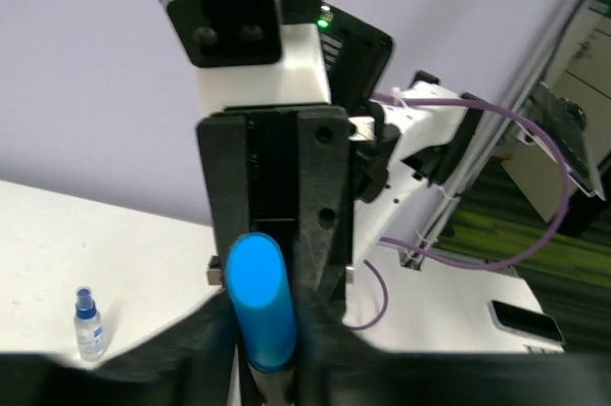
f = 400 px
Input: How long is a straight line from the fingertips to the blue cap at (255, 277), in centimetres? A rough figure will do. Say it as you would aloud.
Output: five centimetres
